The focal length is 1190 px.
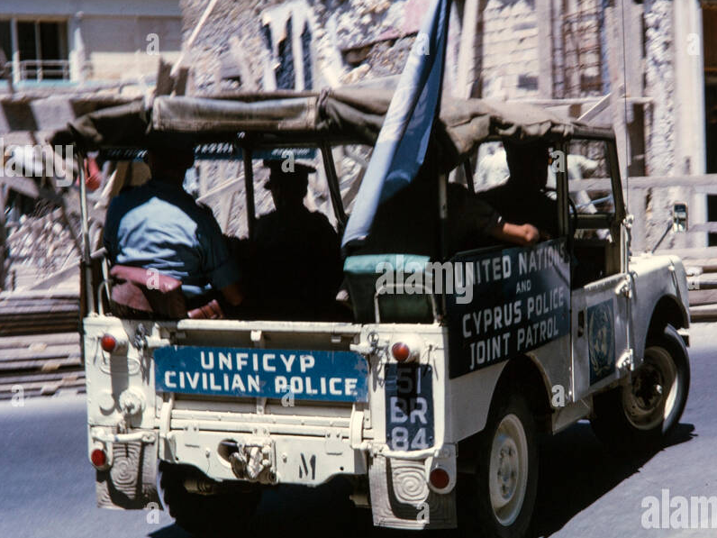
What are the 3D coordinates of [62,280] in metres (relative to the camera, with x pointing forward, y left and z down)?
(13.84, 3.37, 0.14)

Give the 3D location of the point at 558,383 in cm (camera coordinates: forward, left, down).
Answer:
(615, -104, 59)

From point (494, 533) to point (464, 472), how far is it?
35 cm

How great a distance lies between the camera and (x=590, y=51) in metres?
16.7

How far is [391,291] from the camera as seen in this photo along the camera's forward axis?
5.18 m

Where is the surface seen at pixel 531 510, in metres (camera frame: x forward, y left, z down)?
(5.89, -0.87, 1.21)

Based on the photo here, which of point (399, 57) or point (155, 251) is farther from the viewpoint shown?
point (399, 57)

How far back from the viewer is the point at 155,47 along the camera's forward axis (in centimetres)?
4032

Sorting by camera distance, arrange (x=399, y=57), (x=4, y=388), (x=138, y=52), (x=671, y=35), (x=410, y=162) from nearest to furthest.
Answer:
(x=410, y=162) < (x=4, y=388) < (x=671, y=35) < (x=399, y=57) < (x=138, y=52)

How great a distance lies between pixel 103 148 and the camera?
233 inches

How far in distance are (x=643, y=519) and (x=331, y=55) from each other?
55.1 feet

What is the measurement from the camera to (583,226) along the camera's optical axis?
25.1ft

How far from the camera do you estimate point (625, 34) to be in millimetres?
15927

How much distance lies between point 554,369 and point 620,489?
3.77 feet

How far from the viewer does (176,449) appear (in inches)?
222

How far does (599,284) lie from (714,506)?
1.38 metres

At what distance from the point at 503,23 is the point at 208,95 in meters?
12.9

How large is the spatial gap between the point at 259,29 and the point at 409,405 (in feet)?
65.9

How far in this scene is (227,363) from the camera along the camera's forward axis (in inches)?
219

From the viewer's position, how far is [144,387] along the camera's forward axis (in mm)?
5753

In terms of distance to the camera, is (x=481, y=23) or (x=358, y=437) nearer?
(x=358, y=437)

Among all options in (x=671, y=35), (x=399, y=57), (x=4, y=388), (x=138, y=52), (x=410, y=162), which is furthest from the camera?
(x=138, y=52)
